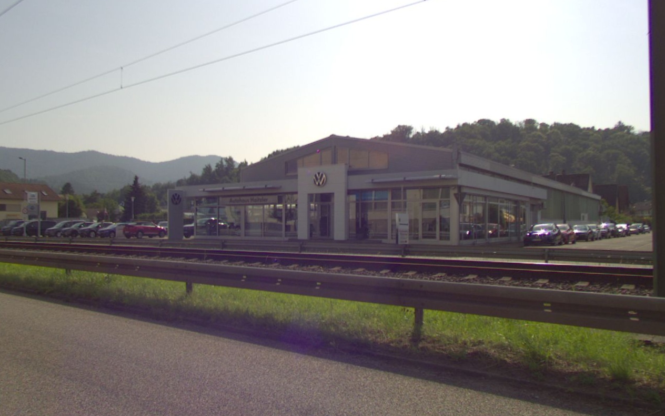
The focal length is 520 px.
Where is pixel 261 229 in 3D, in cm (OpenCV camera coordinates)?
(-506, 151, 3693)

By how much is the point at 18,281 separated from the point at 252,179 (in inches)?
1066

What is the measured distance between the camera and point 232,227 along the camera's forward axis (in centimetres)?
3907

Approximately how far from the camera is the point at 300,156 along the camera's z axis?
115 feet

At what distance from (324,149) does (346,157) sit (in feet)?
5.74

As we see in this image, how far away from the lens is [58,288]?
9526 millimetres

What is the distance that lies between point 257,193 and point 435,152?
12435 mm

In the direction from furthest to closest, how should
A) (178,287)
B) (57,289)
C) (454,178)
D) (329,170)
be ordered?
(329,170), (454,178), (57,289), (178,287)

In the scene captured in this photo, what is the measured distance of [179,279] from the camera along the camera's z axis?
26.4ft

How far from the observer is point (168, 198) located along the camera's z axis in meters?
38.5

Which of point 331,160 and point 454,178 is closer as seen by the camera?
point 454,178

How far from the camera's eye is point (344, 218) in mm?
31745

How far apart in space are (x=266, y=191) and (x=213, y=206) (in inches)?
253

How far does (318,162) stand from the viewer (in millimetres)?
37787

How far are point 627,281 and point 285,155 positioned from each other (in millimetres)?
28517

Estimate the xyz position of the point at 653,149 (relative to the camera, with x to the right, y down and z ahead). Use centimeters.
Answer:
(399, -70, 697)

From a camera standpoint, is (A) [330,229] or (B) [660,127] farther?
(A) [330,229]

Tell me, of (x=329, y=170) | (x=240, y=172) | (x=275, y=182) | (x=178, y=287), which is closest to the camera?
(x=178, y=287)

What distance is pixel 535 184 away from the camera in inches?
1774

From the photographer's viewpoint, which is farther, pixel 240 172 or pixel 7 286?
pixel 240 172

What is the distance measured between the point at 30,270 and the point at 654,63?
40.9 feet

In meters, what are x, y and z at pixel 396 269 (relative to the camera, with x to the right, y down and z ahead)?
(1.36, 1.28, 11.34)

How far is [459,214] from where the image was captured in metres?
29.1
